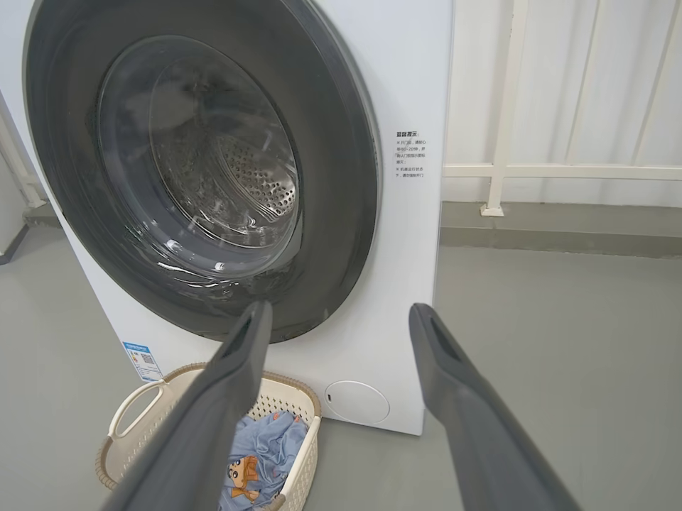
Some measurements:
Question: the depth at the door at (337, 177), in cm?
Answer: 34.4 cm

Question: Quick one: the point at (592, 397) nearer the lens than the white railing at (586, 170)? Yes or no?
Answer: yes

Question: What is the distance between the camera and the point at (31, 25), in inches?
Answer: 13.9 in

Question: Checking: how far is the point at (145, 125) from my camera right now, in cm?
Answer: 45.1 cm

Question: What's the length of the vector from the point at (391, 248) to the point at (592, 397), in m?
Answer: 0.520 m

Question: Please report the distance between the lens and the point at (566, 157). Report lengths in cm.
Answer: 104.4 cm

